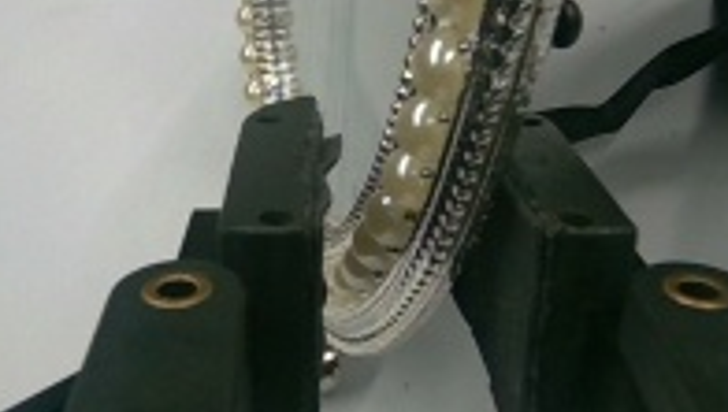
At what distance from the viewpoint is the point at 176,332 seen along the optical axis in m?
0.070

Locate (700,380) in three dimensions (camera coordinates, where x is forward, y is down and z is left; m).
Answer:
(0.064, 0.014, -0.026)

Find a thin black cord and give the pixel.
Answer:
(644, 94)

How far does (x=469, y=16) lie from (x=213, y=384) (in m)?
0.042

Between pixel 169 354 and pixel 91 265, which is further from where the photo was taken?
pixel 91 265

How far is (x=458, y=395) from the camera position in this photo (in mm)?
146

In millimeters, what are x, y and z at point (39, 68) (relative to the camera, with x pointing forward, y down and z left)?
(245, -42, 100)

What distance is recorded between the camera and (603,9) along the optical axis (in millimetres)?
198

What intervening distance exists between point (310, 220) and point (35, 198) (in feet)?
0.483

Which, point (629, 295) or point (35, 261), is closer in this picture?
point (629, 295)

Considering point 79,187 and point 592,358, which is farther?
point 79,187

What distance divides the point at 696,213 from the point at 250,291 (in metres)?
0.106

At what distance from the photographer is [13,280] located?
0.192m

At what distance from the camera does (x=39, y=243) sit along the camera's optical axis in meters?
0.197

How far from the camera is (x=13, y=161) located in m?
0.220

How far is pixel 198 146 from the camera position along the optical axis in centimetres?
20.4

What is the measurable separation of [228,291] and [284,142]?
0.030m

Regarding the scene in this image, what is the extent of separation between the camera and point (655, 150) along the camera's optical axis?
169mm
